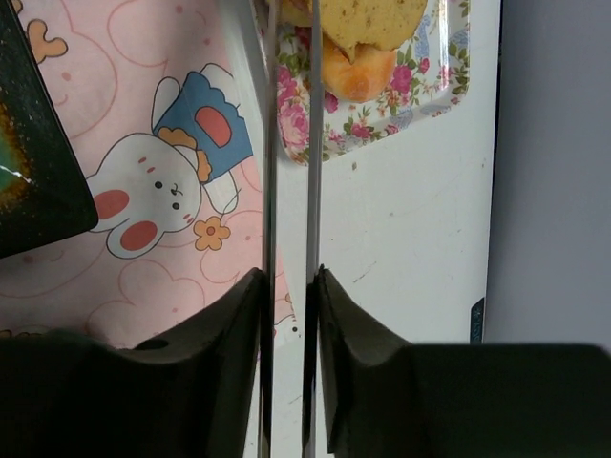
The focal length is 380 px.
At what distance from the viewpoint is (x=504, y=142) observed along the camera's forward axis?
457mm

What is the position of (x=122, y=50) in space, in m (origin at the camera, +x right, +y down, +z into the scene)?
(-0.098, -0.099, 0.198)

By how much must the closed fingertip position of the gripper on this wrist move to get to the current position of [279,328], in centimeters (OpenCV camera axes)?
(-1.7, 6.5, 17.3)

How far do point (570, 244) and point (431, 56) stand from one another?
278 millimetres

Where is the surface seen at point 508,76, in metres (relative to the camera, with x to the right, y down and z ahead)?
(0.233, -0.182, 0.426)

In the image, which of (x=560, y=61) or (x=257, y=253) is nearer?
(x=257, y=253)

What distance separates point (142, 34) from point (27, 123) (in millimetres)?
77

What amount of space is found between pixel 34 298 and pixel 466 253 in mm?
447

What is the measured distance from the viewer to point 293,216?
297mm

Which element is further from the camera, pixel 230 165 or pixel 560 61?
pixel 560 61

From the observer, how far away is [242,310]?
0.101 metres

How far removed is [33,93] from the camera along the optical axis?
0.163 metres

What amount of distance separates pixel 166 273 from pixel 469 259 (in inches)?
15.29

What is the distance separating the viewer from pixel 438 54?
33.8 centimetres

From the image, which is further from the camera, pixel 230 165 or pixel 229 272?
pixel 229 272

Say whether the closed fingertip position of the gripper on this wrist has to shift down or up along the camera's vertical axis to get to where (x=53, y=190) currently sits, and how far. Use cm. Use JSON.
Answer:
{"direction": "up", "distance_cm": 3.8}

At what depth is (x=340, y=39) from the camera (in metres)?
0.198

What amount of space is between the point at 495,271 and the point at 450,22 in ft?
1.126

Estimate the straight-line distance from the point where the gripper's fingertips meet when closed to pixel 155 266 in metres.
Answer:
0.129

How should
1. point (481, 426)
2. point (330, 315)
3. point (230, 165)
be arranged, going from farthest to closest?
point (230, 165)
point (330, 315)
point (481, 426)

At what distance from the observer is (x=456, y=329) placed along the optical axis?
0.526m

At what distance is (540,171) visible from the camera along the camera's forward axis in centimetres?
43.3

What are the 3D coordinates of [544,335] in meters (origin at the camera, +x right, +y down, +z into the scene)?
(0.320, 0.135, 0.496)

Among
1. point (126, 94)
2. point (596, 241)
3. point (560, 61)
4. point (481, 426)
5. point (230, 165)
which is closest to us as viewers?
point (481, 426)

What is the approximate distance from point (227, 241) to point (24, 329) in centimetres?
12.8

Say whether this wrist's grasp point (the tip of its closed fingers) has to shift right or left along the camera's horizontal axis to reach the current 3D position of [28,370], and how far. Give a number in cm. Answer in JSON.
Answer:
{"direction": "left", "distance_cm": 1.8}

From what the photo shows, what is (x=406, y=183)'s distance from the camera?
36.7 cm
